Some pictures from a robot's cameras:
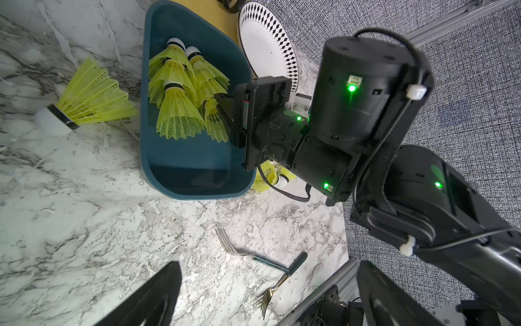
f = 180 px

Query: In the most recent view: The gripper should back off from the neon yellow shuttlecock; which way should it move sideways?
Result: right
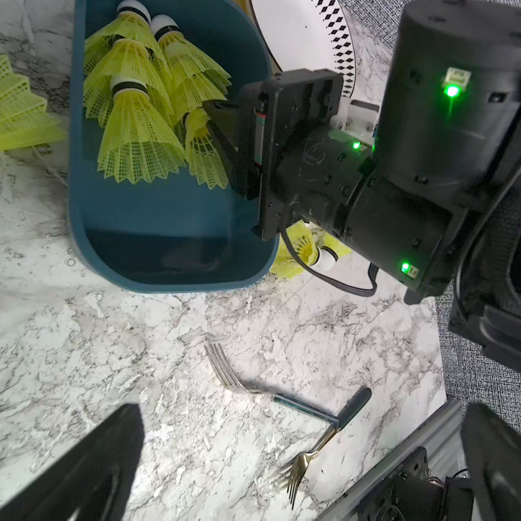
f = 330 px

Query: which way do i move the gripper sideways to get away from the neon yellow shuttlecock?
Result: right
